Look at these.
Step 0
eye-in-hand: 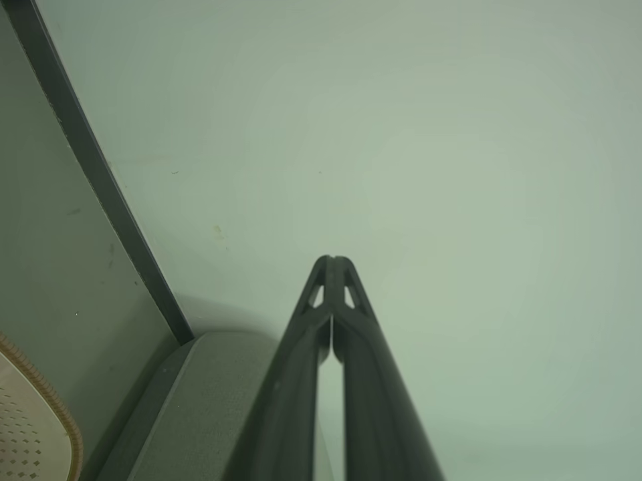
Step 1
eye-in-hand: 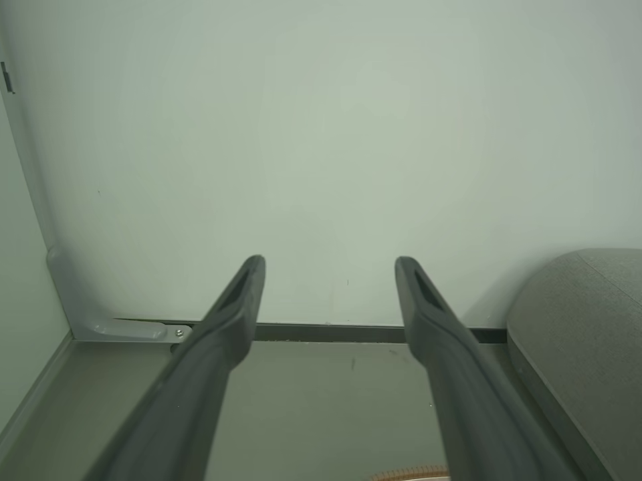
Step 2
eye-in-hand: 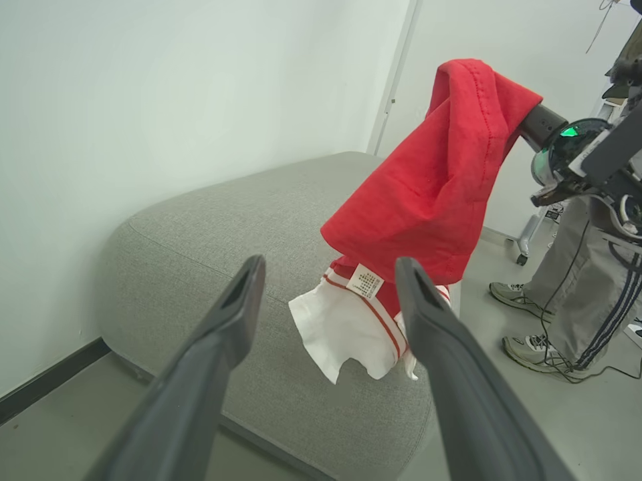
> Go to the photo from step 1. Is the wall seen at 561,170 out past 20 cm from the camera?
Yes.
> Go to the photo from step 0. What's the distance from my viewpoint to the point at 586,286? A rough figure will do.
Around 64 cm.
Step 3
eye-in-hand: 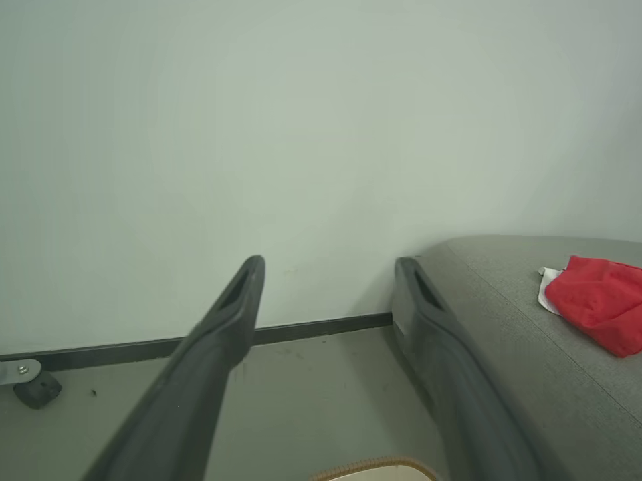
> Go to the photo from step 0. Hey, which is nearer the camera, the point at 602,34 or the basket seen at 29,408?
The basket seen at 29,408.
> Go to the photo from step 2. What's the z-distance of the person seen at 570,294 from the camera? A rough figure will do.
Around 90 cm.
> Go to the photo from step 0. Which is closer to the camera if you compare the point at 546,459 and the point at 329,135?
The point at 329,135.
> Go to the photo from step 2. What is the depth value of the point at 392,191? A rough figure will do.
Around 26 cm.
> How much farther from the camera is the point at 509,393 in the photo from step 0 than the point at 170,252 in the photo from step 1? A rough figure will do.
23 cm.
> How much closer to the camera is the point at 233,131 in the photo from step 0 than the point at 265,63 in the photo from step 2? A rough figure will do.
22 cm.
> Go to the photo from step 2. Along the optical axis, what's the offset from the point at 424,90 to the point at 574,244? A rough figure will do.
Around -75 cm.
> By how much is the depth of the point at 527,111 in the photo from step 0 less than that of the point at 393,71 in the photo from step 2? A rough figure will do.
133 cm.
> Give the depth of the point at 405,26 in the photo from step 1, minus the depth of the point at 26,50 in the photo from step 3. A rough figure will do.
11 cm.
